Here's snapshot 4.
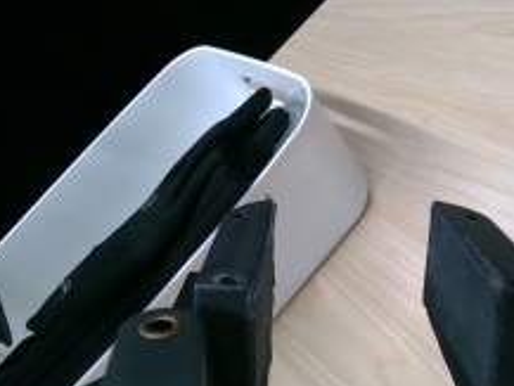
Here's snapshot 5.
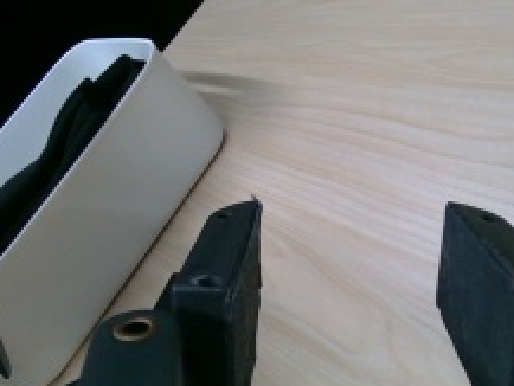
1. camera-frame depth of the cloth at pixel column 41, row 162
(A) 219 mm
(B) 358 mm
B
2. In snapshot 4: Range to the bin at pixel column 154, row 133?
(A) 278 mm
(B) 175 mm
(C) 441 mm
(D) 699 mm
C
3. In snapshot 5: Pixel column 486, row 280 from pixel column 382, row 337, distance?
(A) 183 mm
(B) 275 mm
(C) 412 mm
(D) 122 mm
A
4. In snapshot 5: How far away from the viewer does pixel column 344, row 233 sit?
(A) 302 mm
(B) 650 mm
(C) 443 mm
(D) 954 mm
A
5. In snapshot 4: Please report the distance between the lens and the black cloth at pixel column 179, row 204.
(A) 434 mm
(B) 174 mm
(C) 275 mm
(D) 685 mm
C
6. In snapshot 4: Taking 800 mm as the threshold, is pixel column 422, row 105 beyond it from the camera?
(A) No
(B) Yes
A
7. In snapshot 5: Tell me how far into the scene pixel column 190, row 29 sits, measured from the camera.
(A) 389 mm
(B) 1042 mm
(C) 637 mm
C
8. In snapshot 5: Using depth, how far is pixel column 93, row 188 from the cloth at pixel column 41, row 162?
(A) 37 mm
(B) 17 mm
A
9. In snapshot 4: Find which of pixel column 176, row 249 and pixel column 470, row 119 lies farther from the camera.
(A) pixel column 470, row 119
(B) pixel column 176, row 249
A
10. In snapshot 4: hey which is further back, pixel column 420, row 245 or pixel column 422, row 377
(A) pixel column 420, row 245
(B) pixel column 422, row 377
A
